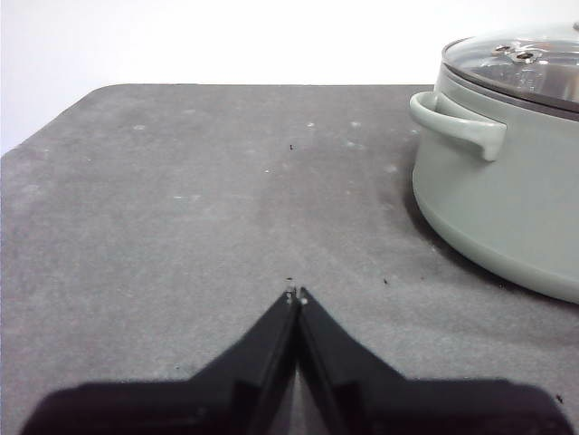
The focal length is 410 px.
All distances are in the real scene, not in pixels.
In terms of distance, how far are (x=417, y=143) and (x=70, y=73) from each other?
618mm

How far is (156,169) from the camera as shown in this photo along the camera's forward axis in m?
0.462

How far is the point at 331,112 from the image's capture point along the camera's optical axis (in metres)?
0.631

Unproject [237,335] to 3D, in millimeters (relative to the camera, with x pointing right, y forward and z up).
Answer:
(-38, 264, -75)

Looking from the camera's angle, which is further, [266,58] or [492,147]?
[266,58]

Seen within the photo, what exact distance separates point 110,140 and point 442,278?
440 mm

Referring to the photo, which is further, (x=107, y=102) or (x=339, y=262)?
(x=107, y=102)

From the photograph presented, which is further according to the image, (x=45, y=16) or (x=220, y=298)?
(x=45, y=16)

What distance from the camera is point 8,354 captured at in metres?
0.249

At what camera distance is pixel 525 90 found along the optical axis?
0.791 feet

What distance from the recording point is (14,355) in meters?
0.249

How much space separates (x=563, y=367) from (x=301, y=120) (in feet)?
1.489

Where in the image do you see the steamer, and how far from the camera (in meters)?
(506, 180), 0.257 meters

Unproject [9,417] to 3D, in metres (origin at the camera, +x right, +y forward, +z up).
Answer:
(-0.152, 0.216, -0.105)

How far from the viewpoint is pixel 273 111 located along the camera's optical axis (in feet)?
2.083

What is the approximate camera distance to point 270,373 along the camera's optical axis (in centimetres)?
8.2

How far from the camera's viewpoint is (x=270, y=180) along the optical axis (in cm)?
44.3

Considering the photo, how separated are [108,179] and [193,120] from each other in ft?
0.633
